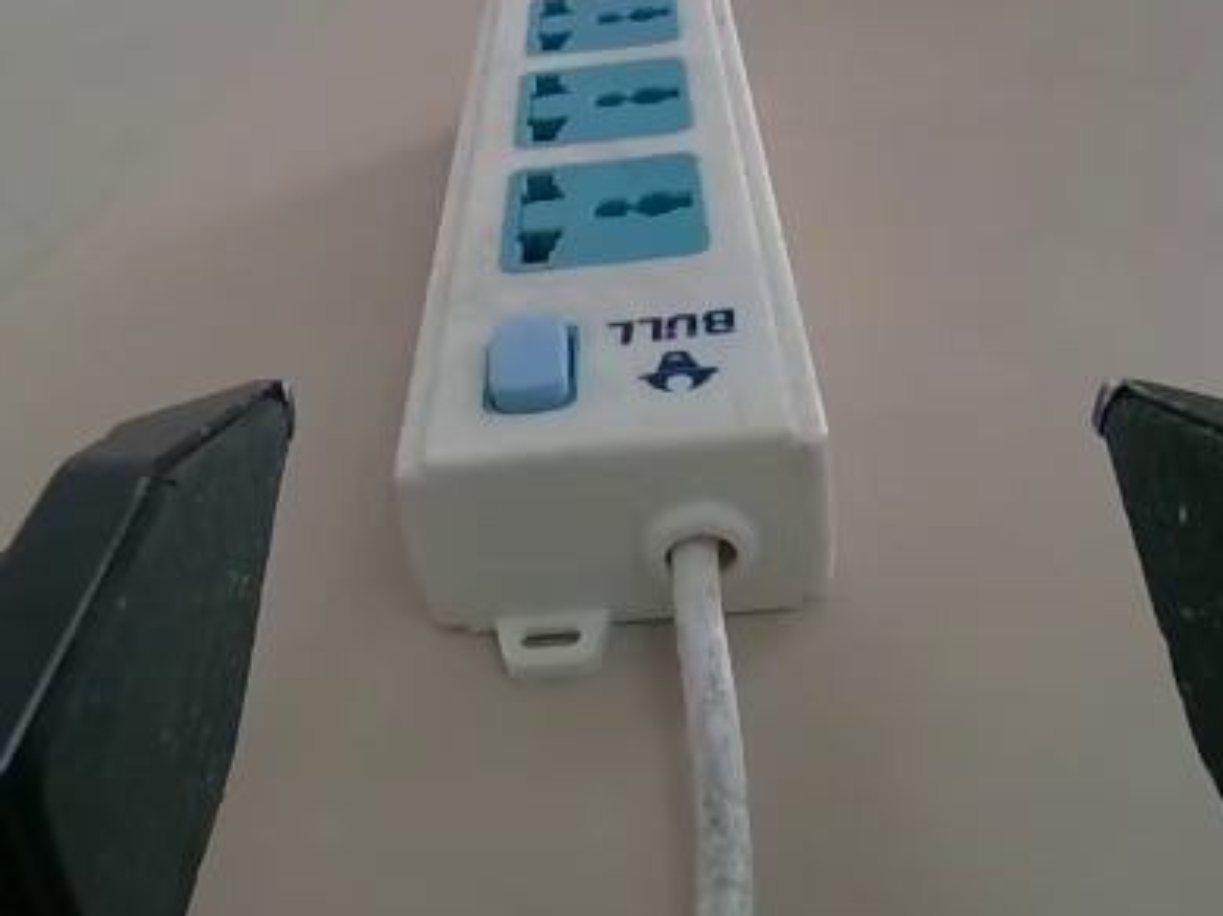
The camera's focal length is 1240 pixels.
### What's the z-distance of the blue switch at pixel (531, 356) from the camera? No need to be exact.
7 inches

